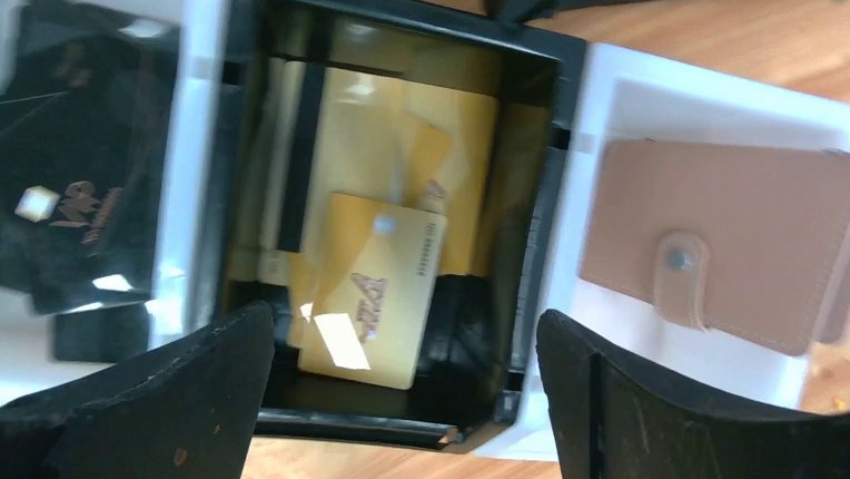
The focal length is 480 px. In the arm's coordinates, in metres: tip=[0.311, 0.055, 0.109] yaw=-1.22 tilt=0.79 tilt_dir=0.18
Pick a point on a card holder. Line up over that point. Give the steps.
Card holder: pixel (733, 228)
Going straight down, the gripper lands at: (385, 279)
Offset right in the picture ~ 0.136 m
Offset up in the picture ~ 0.025 m
Picture right, in the arm's axes = (cos(yaw), sin(yaw)) = (cos(-1.22), sin(-1.22)) = (0.344, -0.939)
Picture up, in the arm's axes = (-sin(yaw), cos(yaw)) = (0.939, 0.344)
Move = offset right * picture right + offset up * picture up = 0.136 * (0.344, -0.939) + 0.025 * (0.939, 0.344) = (0.070, -0.119) m
Goal = tip + move = (0.311, 0.055) + (0.070, -0.119) = (0.381, -0.064) m
Length of the move = sqrt(0.070**2 + (-0.119)**2) = 0.138 m
Lined up before the move (within 0.02 m)? 0.138 >= 0.02, so no
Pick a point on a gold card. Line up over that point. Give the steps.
Gold card: pixel (363, 329)
Going straight down, the gripper lands at: (385, 279)
Offset right in the picture ~ -0.010 m
Offset up in the picture ~ -0.023 m
Picture right, in the arm's axes = (cos(yaw), sin(yaw)) = (cos(-1.22), sin(-1.22)) = (0.344, -0.939)
Picture up, in the arm's axes = (-sin(yaw), cos(yaw)) = (0.939, 0.344)
Move = offset right * picture right + offset up * picture up = -0.010 * (0.344, -0.939) + (-0.023) * (0.939, 0.344) = (-0.025, 0.001) m
Goal = tip + move = (0.311, 0.055) + (-0.025, 0.001) = (0.286, 0.056) m
Length of the move = sqrt((-0.025)**2 + 0.001**2) = 0.025 m
Lined up before the move (within 0.02 m)? 0.025 >= 0.02, so no
